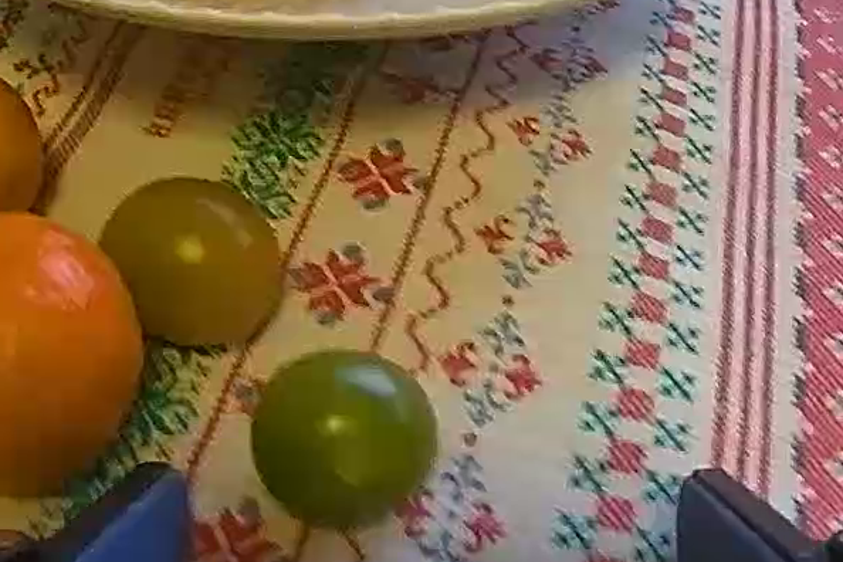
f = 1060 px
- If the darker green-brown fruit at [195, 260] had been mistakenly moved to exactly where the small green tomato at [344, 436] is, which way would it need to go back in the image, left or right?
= left
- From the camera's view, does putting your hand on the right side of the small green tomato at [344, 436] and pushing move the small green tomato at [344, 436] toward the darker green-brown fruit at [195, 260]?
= yes
